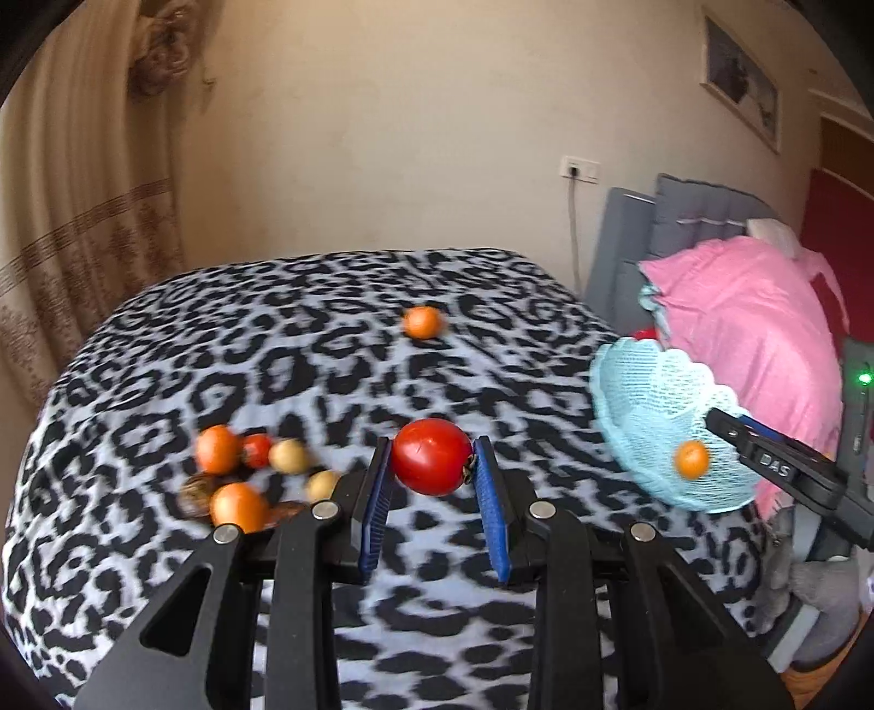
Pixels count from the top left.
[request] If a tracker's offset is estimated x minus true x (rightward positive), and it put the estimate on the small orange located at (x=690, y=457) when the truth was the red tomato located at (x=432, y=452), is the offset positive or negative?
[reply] Positive
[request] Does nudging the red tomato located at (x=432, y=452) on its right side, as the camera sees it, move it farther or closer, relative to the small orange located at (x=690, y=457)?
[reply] Farther
